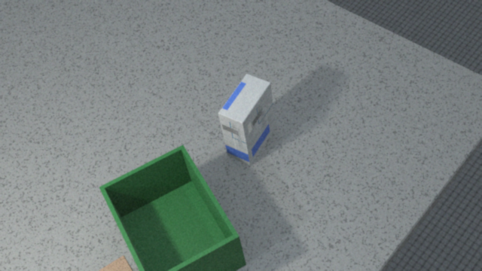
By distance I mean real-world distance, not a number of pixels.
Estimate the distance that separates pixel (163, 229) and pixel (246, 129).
18.2 centimeters
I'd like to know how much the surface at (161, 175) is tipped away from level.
90 degrees
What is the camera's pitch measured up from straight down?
36 degrees
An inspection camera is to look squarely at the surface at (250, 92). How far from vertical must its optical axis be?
0 degrees
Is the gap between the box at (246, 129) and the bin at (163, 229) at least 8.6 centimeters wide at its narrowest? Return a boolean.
False
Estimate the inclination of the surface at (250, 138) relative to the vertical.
0 degrees
